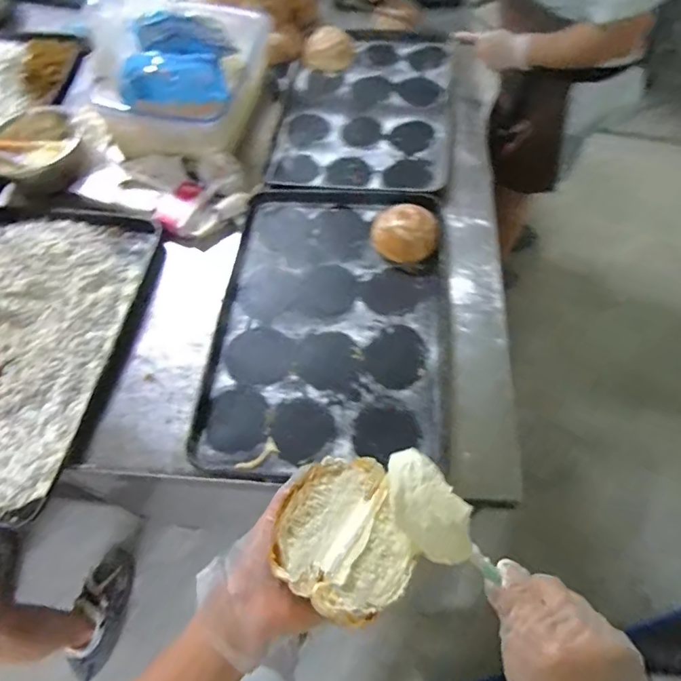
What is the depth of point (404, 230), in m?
0.903
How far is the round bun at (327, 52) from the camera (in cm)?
124.7
